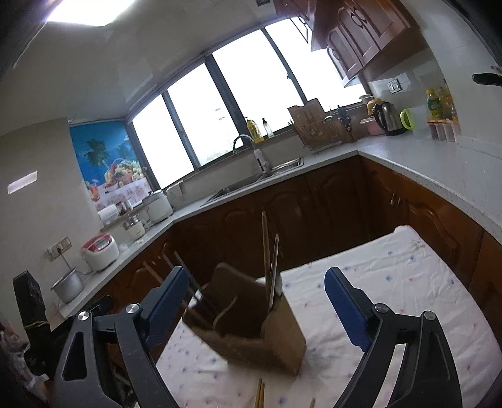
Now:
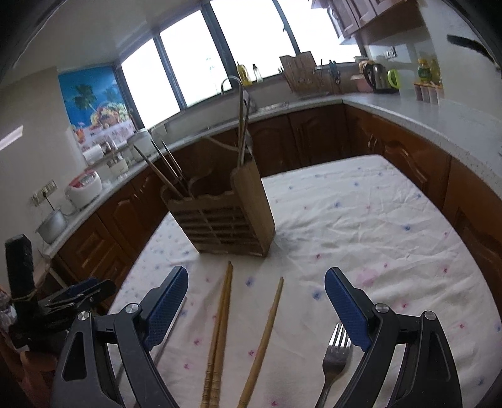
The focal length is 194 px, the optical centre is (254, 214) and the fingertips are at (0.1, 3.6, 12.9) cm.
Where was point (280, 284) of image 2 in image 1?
[312, 404]
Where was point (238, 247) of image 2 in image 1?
[268, 365]
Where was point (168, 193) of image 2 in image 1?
[190, 318]
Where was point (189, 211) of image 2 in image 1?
[215, 341]
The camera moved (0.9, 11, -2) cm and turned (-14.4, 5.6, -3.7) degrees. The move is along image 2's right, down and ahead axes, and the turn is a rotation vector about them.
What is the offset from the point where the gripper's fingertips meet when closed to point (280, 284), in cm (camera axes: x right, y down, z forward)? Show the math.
Match in image 1: (312, 404)
Lens distortion: too large to triangulate
Depth by eye ≈ 22.0 cm
Right of the camera ≈ 3.2 cm
Down from the camera ≈ 8.4 cm
From the fingertips = (right, down, depth) − fingertips = (3.2, 8.4, 22.0) − (0.1, 3.6, 12.9) = (3.1, 4.8, 9.1) cm
Is that point where the fingertips would close? no
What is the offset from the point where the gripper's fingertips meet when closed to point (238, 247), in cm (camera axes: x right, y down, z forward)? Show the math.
Match in image 1: (268, 365)
Lens distortion: too large to triangulate
Depth by eye ≈ 27.4 cm
Right of the camera ≈ -2.2 cm
Down from the camera ≈ 4.8 cm
From the fingertips = (right, down, depth) − fingertips = (-2.2, 4.8, 27.4) − (0.1, 3.6, 12.9) = (-2.3, 1.2, 14.5) cm
Is that point where the fingertips would close? no
